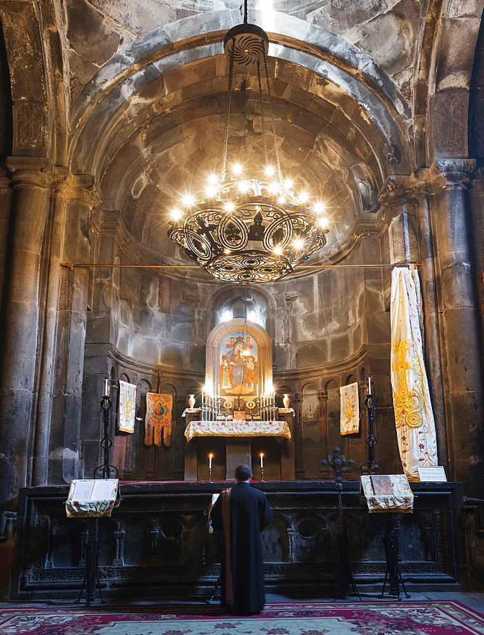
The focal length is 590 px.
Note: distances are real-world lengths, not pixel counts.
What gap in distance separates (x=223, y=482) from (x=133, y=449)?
226 inches

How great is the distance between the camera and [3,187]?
34.0 feet

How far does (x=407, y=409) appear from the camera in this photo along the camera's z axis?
382 inches

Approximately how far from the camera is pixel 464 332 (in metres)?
9.66

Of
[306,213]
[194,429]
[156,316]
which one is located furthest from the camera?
[156,316]

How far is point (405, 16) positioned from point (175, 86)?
472 cm

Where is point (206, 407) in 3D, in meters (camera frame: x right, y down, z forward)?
(-0.85, 2.14, 13.92)

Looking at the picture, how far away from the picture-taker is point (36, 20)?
1041 centimetres

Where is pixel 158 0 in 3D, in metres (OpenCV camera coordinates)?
(-1.63, -6.19, 11.50)

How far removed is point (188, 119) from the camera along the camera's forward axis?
13.7 metres

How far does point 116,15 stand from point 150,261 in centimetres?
567

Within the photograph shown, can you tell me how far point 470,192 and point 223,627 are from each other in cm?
821

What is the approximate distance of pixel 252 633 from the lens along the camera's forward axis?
19.4 feet

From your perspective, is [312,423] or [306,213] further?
[312,423]

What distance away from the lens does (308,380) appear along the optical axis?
48.3 ft

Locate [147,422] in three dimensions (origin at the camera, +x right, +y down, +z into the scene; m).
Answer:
(-2.22, 2.46, 13.78)

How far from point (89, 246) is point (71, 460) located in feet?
12.9

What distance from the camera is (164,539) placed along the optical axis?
8047 millimetres

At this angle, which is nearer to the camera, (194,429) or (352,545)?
(352,545)

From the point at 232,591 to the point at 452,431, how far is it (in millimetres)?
4801

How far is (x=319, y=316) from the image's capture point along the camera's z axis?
1484 centimetres

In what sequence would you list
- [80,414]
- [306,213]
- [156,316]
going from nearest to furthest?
[306,213]
[80,414]
[156,316]

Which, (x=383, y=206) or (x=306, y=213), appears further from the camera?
(x=383, y=206)
